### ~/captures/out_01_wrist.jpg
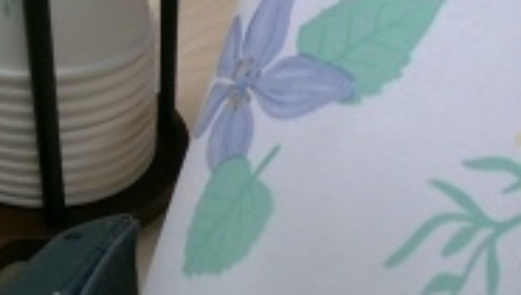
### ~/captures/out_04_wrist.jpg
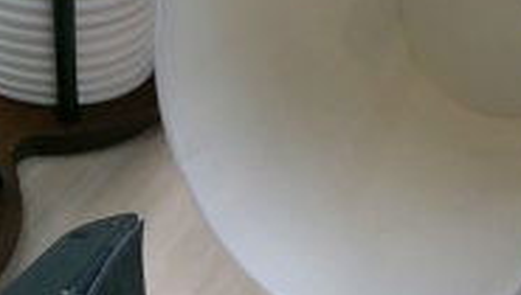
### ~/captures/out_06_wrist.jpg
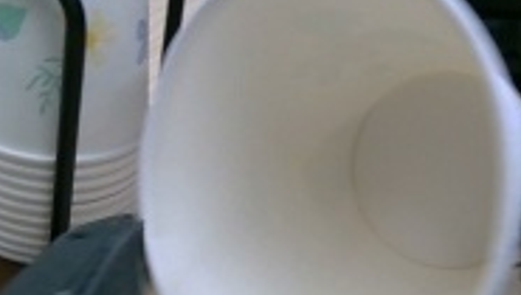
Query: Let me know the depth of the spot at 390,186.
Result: 0.158 m.
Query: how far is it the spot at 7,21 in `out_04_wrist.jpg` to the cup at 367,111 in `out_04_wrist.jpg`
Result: 0.121 m.
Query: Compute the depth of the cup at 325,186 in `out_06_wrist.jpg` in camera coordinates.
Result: 0.154 m.
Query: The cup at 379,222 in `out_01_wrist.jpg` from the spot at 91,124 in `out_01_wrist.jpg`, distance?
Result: 0.152 m.
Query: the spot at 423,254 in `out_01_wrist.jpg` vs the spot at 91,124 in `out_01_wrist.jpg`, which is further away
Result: The spot at 91,124 in `out_01_wrist.jpg`.
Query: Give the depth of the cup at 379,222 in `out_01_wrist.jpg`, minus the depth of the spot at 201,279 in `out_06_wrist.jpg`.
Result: -0.060 m.
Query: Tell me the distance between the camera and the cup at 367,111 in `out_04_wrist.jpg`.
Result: 0.140 m.
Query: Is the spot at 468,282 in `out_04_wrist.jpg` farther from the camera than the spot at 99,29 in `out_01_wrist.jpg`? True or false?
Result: False.
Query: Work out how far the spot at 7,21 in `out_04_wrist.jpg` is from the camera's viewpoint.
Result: 0.198 m.
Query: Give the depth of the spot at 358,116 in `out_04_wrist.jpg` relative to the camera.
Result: 0.138 m.
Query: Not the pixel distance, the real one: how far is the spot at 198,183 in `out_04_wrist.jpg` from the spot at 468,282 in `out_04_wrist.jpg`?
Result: 0.051 m.
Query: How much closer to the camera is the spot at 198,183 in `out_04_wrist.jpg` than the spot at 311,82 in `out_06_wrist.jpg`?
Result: 0.021 m.
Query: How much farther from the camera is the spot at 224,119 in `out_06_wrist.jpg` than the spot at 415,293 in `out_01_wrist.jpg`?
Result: 0.066 m.
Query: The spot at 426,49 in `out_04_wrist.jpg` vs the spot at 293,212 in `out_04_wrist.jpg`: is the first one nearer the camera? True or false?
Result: False.
